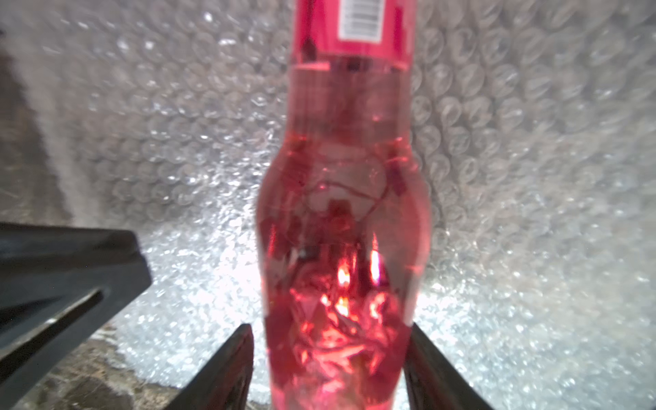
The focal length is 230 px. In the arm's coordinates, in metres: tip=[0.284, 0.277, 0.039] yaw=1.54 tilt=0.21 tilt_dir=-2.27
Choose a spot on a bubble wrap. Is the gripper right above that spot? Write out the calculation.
Bubble wrap: at (155, 81)
Going straight down, the gripper lands at: (336, 289)
Error right in the image ≈ -0.080 m
Error up in the image ≈ 0.092 m
Image right, in the arm's axes = (cos(yaw), sin(yaw)) = (cos(1.54), sin(1.54)) = (0.031, 1.000)
Image up, in the arm's axes = (-sin(yaw), cos(yaw)) = (-1.000, 0.031)
Move = error right * image right + error up * image up = -0.080 * (0.031, 1.000) + 0.092 * (-1.000, 0.031) = (-0.094, -0.077) m
New position = tip + move = (0.284, 0.277) + (-0.094, -0.077) = (0.190, 0.200) m
Distance to move = sqrt((-0.094)^2 + (-0.077)^2) = 0.122 m
Lined up (within 0.02 m)? 0.122 >= 0.02, so no
